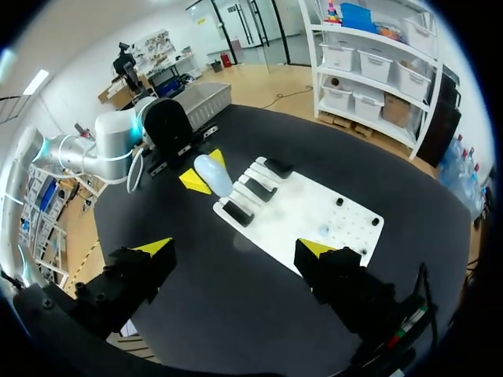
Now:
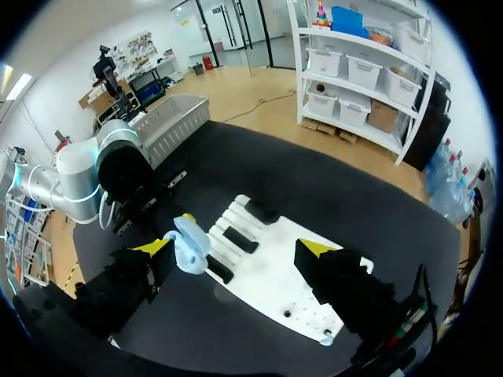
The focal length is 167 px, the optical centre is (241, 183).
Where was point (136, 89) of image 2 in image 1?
[155, 85]
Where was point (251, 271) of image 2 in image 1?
[270, 218]
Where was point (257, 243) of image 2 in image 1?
[275, 192]
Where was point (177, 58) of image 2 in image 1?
[195, 56]
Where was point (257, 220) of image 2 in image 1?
[275, 175]
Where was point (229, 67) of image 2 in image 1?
[247, 64]
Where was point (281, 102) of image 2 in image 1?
[299, 97]
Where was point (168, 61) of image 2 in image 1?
[187, 58]
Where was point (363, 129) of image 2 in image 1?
[378, 123]
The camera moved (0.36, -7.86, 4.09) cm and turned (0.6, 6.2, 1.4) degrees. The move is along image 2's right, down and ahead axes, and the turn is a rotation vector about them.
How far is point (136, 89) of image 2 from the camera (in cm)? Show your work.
Match in image 1: (155, 85)
Lens distortion: too large to triangulate
Estimated depth ≈ 256.1 cm
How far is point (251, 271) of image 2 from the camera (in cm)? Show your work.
Match in image 1: (270, 218)
Lens distortion: too large to triangulate
Estimated depth ≈ 24.2 cm
